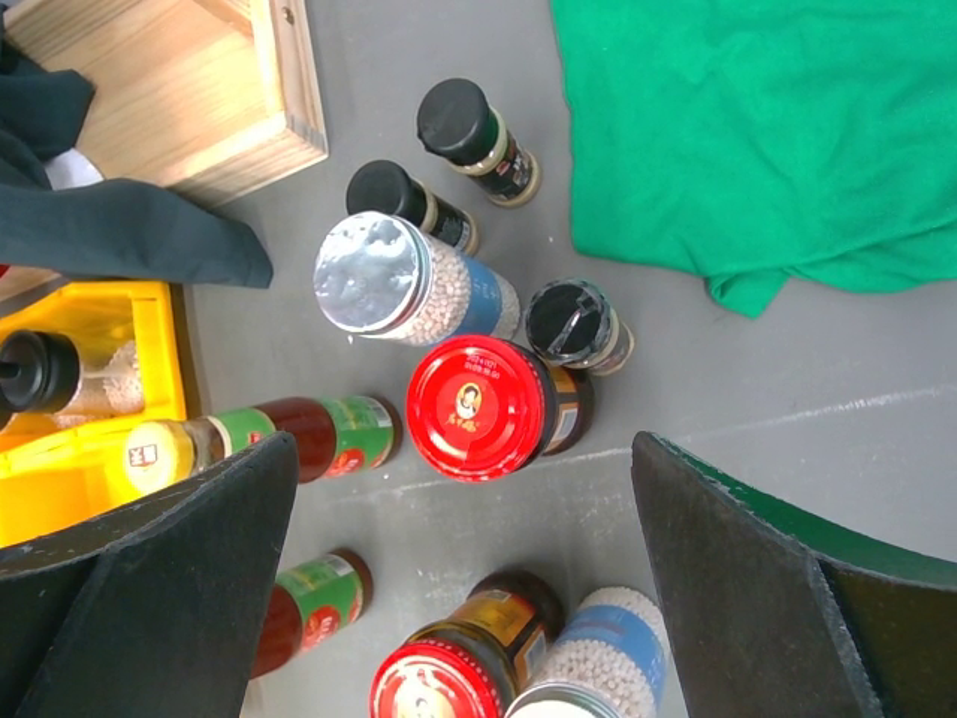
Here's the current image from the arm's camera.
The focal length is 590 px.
How far ahead along the tool axis is the jar lid located at (476, 392) from the TCP?
a: 43 millimetres
b: 78 millimetres
b
